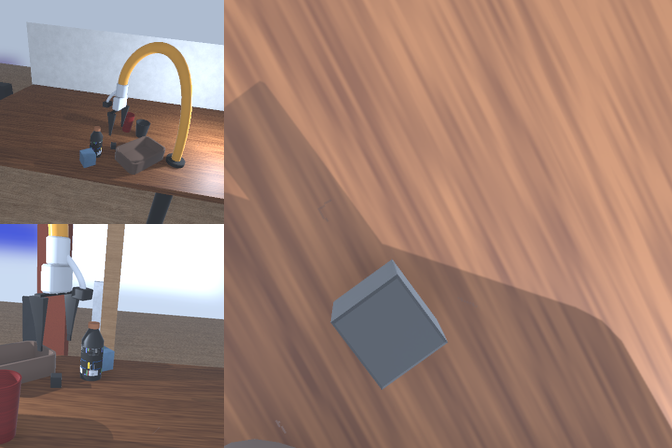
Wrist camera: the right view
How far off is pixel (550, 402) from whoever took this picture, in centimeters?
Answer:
23.9 centimeters.
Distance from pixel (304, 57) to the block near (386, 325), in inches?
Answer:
3.6 inches.
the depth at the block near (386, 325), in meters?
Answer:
0.198 meters.
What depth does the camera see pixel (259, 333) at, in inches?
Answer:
8.7 inches.
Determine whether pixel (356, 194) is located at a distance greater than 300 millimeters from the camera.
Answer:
No.
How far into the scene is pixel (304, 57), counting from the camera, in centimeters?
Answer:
21.4 centimeters.
